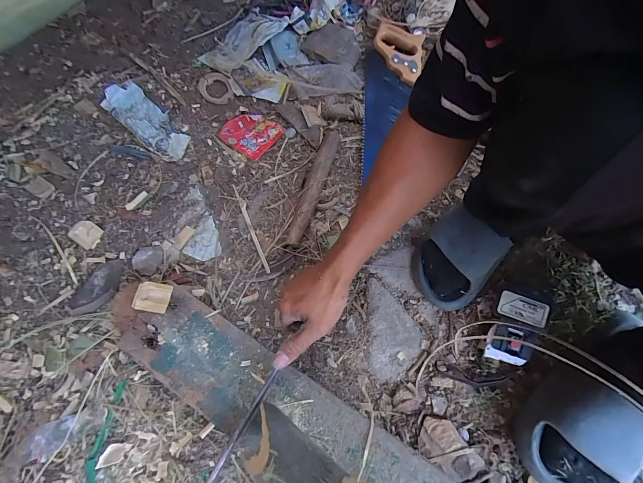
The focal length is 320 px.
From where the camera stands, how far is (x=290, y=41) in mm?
737

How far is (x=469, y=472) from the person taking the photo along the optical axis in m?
0.427

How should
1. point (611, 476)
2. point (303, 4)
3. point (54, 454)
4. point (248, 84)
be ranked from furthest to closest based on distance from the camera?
point (303, 4), point (248, 84), point (54, 454), point (611, 476)

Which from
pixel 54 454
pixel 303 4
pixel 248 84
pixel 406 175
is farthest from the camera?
pixel 303 4

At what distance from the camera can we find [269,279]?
1.733 feet

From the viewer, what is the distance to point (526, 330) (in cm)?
46.6

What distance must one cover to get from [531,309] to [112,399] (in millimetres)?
622

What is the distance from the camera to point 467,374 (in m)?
0.487

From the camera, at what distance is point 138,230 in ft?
1.820

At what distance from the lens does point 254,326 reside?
1.657 ft

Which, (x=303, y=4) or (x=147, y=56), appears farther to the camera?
(x=303, y=4)

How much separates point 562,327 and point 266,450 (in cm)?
45.6

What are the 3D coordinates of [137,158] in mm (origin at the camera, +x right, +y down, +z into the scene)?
(-353, -159, 607)

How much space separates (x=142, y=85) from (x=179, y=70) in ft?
0.271

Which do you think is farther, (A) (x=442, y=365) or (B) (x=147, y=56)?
(B) (x=147, y=56)

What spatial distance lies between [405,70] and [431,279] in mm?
495

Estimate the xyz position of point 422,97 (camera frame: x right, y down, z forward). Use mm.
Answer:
(94, -133, 293)

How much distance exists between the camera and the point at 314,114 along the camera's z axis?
0.667 meters

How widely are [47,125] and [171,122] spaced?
229 mm

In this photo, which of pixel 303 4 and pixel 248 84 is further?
pixel 303 4

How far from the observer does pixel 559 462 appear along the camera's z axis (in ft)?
1.299

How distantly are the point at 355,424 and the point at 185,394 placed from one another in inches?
8.79

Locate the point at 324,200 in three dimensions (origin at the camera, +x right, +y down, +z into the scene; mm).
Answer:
(6, -77, 590)
